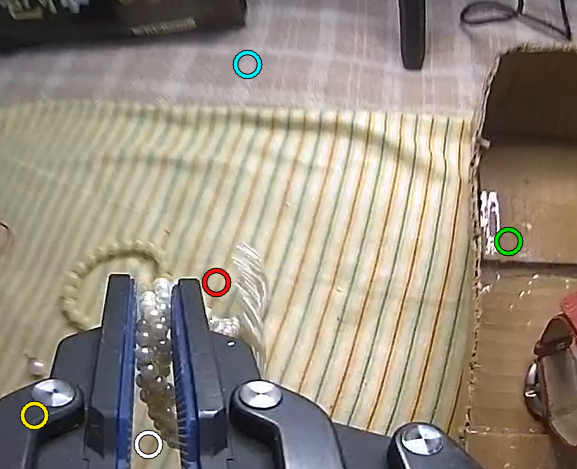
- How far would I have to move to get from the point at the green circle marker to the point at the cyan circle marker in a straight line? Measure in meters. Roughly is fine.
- approximately 0.20 m
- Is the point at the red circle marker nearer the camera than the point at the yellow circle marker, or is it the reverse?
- the point at the yellow circle marker
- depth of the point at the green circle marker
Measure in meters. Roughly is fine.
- approximately 0.25 m
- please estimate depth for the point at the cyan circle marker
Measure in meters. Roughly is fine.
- approximately 0.34 m
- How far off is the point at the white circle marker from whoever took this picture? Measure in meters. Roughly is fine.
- approximately 0.23 m
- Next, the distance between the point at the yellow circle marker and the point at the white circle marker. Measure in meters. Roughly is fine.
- approximately 0.18 m
